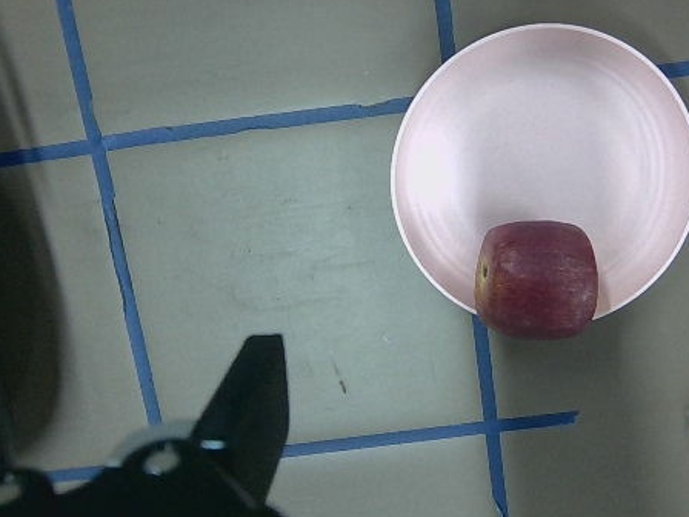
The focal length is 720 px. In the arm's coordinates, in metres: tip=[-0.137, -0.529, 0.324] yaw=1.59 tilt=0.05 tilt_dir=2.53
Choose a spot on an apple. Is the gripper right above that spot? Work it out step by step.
Apple: pixel (537, 266)
Going straight down, the gripper lands at: (464, 154)
Error right in the image ≈ 0.040 m
Error up in the image ≈ -0.057 m
Image right, in the arm's axes = (cos(yaw), sin(yaw)) = (cos(1.59), sin(1.59)) = (-0.019, 1.000)
Image up, in the arm's axes = (-sin(yaw), cos(yaw)) = (-1.000, -0.019)
Move = error right × image right + error up × image up = 0.040 × (-0.019, 1.000) + (-0.057) × (-1.000, -0.019) = (0.056, 0.041) m
Target = tip + move = (-0.137, -0.529) + (0.056, 0.041) = (-0.081, -0.488) m
Distance to move = √(0.056² + 0.041²) = 0.069 m
Lined up (within 0.02 m)? 0.069 ≥ 0.02, so no
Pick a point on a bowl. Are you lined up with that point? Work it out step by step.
Bowl: pixel (548, 120)
Going straight down, the gripper lands at: (464, 154)
Error right in the image ≈ 0.054 m
Error up in the image ≈ 0.021 m
Image right, in the arm's axes = (cos(yaw), sin(yaw)) = (cos(1.59), sin(1.59)) = (-0.019, 1.000)
Image up, in the arm's axes = (-sin(yaw), cos(yaw)) = (-1.000, -0.019)
Move = error right × image right + error up × image up = 0.054 × (-0.019, 1.000) + 0.021 × (-1.000, -0.019) = (-0.022, 0.054) m
Target = tip + move = (-0.137, -0.529) + (-0.022, 0.054) = (-0.159, -0.475) m
Distance to move = √((-0.022)² + 0.054²) = 0.058 m
Lined up (within 0.02 m)? 0.058 ≥ 0.02, so no
